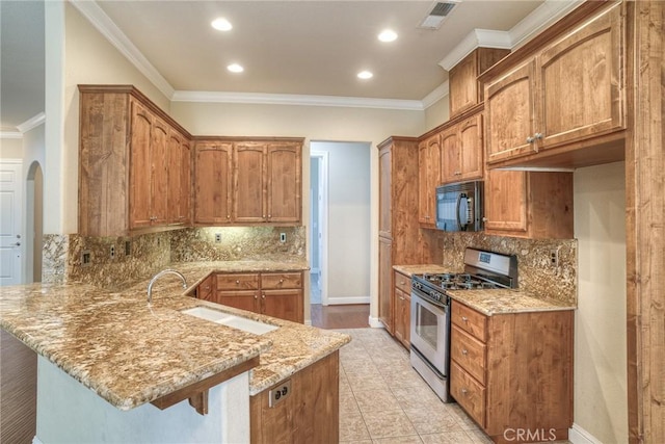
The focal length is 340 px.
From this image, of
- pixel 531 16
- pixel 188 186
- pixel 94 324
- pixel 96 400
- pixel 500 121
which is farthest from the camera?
pixel 188 186

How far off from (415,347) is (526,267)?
4.38ft

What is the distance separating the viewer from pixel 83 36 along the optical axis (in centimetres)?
249

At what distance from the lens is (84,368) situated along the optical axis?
940mm

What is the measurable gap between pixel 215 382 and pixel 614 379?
7.78ft

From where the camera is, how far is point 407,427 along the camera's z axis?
2490 mm

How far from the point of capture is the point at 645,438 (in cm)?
126

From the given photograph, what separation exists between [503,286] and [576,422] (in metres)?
1.02

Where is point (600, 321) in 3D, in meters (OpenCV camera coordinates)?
(1.69, 0.63, 2.13)

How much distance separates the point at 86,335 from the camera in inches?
48.8

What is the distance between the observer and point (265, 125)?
4.47 m

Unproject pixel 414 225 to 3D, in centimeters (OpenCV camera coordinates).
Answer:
(101, 4, 417)

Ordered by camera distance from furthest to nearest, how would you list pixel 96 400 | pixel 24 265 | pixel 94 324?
pixel 24 265
pixel 96 400
pixel 94 324

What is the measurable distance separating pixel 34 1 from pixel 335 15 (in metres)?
2.25

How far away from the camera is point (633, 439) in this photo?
1.29 m

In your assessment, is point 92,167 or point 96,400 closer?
point 96,400

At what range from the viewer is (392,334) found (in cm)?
422

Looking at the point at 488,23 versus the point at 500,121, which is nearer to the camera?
the point at 500,121

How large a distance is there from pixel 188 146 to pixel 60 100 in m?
1.70

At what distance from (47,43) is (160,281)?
1912mm

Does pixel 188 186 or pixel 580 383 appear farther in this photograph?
pixel 188 186

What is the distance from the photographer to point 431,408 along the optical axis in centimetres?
274

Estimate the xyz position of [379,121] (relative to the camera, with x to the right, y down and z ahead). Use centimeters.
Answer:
(66, -140, 470)
